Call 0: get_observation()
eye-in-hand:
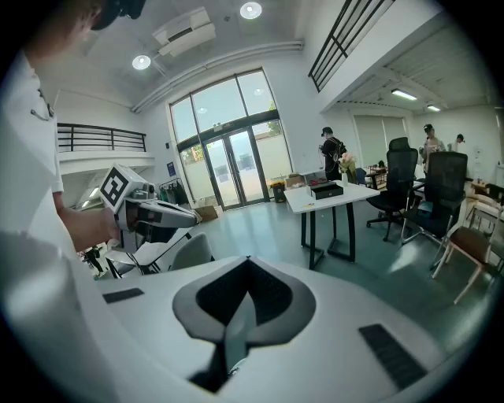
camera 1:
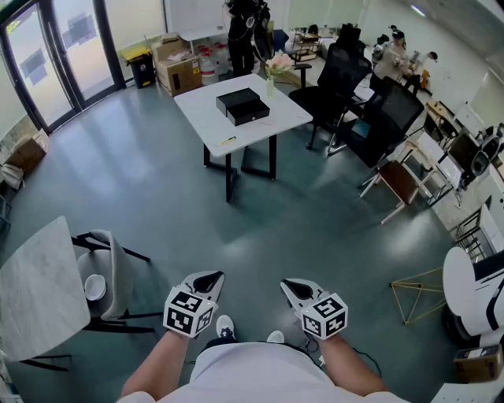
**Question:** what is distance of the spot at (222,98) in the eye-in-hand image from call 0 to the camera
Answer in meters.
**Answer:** Depth: 3.1 m.

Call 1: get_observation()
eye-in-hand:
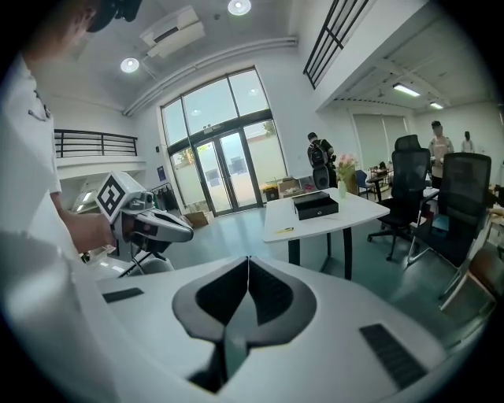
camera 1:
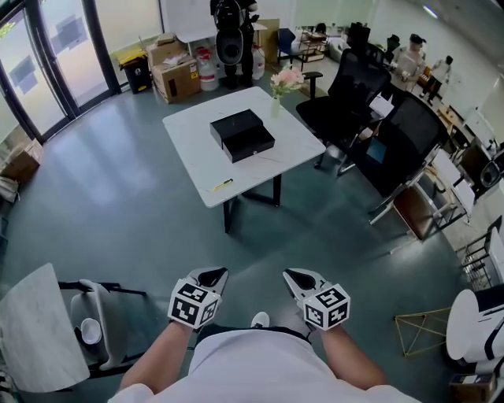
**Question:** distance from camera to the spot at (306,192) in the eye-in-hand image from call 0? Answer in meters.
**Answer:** That's 1.1 m.

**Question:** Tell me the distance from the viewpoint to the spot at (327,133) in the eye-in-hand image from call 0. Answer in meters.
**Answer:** Close to 2.0 m.

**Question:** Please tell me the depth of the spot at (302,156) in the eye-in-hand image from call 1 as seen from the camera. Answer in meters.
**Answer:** Depth: 2.9 m.

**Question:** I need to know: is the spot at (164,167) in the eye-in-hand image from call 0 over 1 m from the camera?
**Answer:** yes

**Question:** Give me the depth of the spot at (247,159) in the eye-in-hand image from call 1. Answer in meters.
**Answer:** Estimated at 3.4 m.

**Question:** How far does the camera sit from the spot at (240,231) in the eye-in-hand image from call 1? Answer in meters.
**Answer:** The spot at (240,231) in the eye-in-hand image from call 1 sits about 2.4 m away.

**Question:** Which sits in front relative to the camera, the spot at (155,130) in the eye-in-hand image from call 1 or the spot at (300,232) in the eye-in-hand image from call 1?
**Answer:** The nearer one is the spot at (300,232) in the eye-in-hand image from call 1.

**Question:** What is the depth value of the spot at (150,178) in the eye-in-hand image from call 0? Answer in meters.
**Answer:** Maybe 3.6 m.

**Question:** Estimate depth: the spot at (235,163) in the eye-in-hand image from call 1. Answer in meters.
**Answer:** Looks like 3.4 m.

